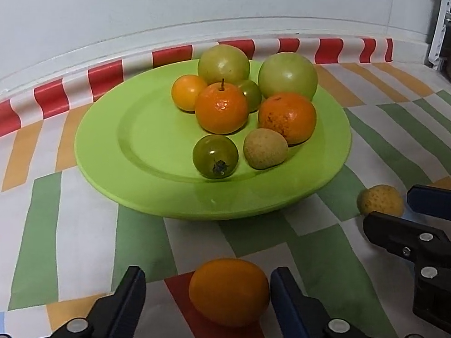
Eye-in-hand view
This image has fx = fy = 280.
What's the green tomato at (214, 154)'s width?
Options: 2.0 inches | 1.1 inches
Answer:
1.1 inches
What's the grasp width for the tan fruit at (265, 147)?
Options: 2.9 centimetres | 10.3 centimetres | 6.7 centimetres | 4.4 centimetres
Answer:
2.9 centimetres
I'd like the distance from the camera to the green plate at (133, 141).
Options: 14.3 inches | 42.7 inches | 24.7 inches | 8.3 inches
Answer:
8.3 inches
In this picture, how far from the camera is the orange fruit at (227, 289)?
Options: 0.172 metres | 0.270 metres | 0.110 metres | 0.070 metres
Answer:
0.110 metres
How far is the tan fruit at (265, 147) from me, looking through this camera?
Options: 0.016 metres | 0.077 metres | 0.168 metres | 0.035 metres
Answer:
0.168 metres
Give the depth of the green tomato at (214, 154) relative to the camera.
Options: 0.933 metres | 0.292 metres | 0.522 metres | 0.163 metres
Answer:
0.163 metres
